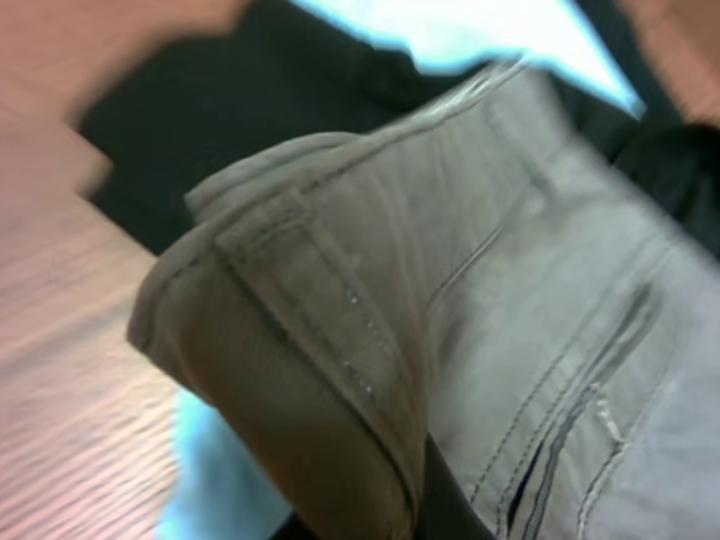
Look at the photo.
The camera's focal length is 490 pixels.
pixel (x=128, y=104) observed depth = 19.5 cm
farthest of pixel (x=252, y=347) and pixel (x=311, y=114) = pixel (x=311, y=114)
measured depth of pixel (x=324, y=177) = 17.5 cm
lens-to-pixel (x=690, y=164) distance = 22.3 cm
